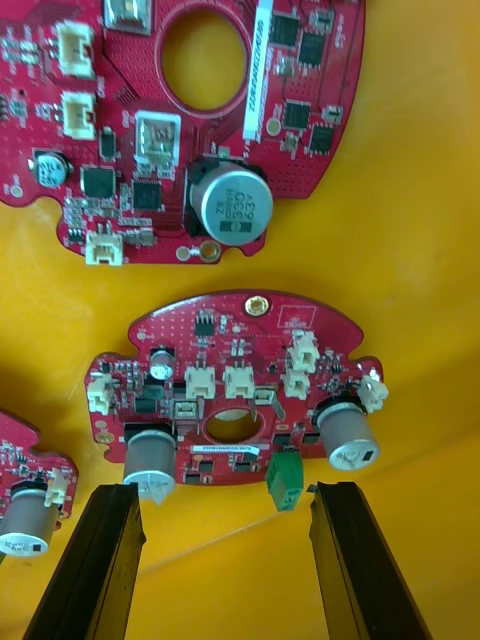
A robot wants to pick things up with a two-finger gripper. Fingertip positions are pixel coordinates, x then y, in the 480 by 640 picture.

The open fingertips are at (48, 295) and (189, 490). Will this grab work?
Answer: Yes

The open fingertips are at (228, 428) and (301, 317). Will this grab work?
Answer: No

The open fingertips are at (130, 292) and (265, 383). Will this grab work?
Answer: No

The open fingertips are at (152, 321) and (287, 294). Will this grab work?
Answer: No

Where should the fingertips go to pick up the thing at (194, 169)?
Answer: [[139, 199], [296, 189]]

